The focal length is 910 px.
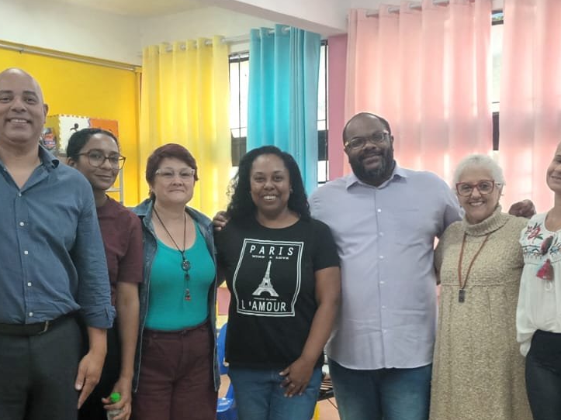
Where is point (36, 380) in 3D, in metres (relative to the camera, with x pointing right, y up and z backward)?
(-0.64, -0.45, -2.37)

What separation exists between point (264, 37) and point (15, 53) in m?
2.09

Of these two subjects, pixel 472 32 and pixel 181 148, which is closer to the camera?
pixel 181 148

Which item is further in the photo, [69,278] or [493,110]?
[493,110]

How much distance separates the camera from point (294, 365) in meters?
2.84

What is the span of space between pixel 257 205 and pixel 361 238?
36cm

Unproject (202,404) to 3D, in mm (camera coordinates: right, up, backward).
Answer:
(-252, -632, -2898)

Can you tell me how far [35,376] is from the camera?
236 centimetres

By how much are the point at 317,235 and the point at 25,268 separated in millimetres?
972

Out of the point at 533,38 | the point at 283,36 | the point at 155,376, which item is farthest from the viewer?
the point at 283,36

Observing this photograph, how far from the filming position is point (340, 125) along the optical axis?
7222mm

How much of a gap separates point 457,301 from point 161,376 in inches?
37.7

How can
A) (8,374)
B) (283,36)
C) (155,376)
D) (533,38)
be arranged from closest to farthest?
(8,374) → (155,376) → (533,38) → (283,36)

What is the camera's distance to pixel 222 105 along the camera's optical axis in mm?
7906

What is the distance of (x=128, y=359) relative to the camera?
2725 millimetres

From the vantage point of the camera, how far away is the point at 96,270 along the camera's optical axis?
2538 mm

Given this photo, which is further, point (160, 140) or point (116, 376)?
point (160, 140)

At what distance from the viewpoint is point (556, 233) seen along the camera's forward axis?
2.61 meters

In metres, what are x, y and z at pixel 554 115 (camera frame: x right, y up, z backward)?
(1.79, 0.62, -5.95)

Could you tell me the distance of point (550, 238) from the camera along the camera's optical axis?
2621mm

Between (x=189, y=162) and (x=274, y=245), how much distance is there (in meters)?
0.38

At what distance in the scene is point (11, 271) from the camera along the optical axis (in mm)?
2348

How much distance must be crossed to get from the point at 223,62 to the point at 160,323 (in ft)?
17.5
